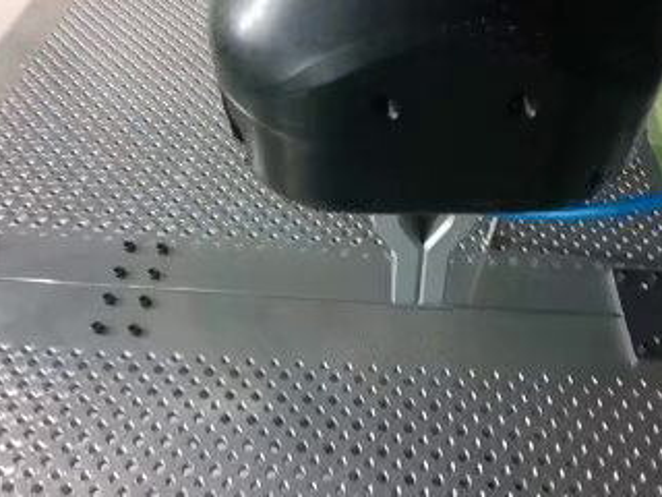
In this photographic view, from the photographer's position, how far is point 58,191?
0.642 metres

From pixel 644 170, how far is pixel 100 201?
1.858 feet

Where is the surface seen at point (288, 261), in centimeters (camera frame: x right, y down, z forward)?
(-3.9, 1.3, 58.3)

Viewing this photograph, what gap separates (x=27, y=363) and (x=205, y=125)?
320 mm

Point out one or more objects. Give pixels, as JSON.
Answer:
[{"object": "cable", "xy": [650, 201]}]

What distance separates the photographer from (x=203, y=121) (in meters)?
0.719

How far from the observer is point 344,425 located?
0.476m

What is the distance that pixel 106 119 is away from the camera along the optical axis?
2.360 feet

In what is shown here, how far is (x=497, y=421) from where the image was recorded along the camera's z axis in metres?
0.478

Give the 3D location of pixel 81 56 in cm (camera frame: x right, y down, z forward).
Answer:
(-30.3, -23.3, 79.8)

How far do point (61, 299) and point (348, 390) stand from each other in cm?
26.1

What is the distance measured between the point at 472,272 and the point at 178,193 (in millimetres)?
300

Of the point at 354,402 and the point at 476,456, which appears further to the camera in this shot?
the point at 354,402

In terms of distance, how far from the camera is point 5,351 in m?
0.521

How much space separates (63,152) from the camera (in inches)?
26.83

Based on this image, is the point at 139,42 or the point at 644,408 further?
the point at 139,42

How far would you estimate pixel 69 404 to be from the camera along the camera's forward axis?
490 millimetres

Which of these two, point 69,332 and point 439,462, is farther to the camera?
point 69,332
